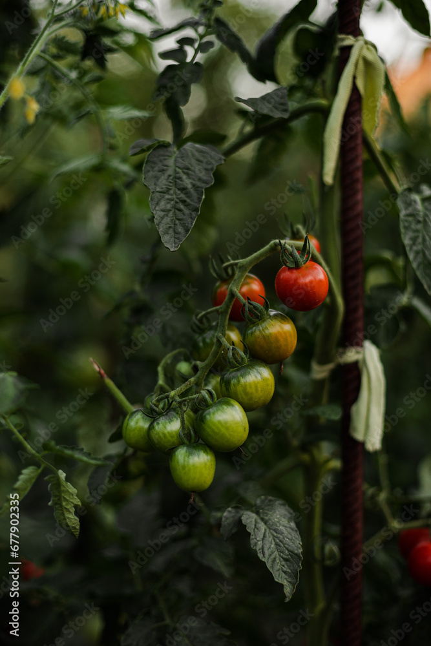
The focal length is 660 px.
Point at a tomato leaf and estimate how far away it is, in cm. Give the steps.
Pixel: (178, 187)
Edge pixels: (165, 246), (190, 143)
Apparent size = √((190 − 165)² + (246 − 143)²) = 106 px
Physical size ≈ 6.2 cm
Depth = focal length × physical size ÷ apparent size = 660 × 6.2 ÷ 106 = 38.6 cm
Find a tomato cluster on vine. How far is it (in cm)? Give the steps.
Pixel: (227, 371)
Edge pixels: (170, 472), (316, 241)
Apparent size = √((316 − 170)² + (472 − 241)²) = 273 px
Physical size ≈ 15.4 cm
Depth = focal length × physical size ÷ apparent size = 660 × 15.4 ÷ 273 = 37.2 cm
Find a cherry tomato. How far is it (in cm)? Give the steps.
Pixel: (223, 425)
Edge pixels: (206, 408), (241, 444)
Apparent size = √((241 − 206)² + (444 − 408)²) = 50 px
Physical size ≈ 2.7 cm
Depth = focal length × physical size ÷ apparent size = 660 × 2.7 ÷ 50 = 35.6 cm
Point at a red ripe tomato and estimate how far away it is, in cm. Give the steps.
Pixel: (245, 292)
Edge pixels: (212, 302), (264, 287)
Apparent size = √((264 − 212)² + (302 − 287)²) = 54 px
Physical size ≈ 3.3 cm
Depth = focal length × physical size ÷ apparent size = 660 × 3.3 ÷ 54 = 40.3 cm
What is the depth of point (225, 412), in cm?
35.6
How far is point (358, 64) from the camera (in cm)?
44.6
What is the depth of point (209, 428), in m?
0.36
